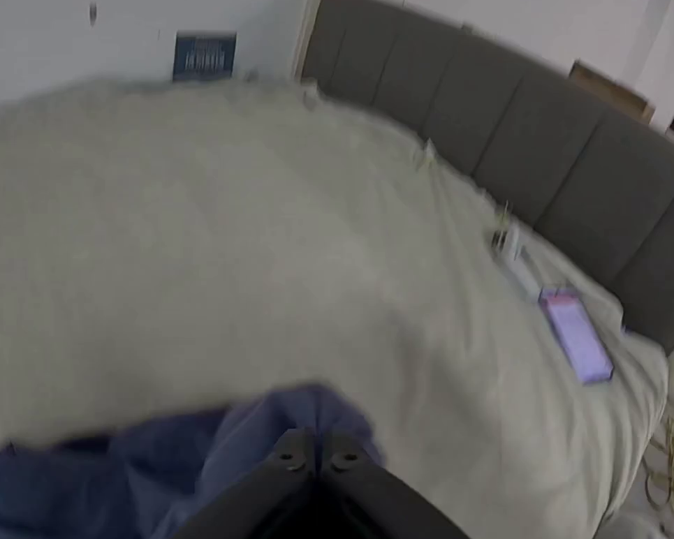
Determine whether pixel column 19, row 181 is positioned at a distance of less than 20cm from the camera. Reply YES or NO. NO
Verify: pixel column 380, row 285 has smaller depth from the camera than pixel column 565, row 505. Reply YES or NO. NO
In the actual world, pixel column 19, row 181 is how far from pixel column 426, row 16 (cm)? Tell me briefly. It comes to 78.8cm.
How far is pixel column 325, row 362 from where the picture was taken (cm)? Tell me briefly. Depth: 37.1cm.
Work out how far pixel column 156, row 40 is from pixel column 413, row 112. Use cm. Tell me briefly. Approximately 66.1cm.
Give me the direct distance from pixel column 380, row 285 to pixel column 565, row 505. Use cm. Tell me briefly. ~32.7cm
Which is more close to camera, pixel column 426, row 16 or pixel column 156, row 40? Tell me briefly. Pixel column 426, row 16 is in front.
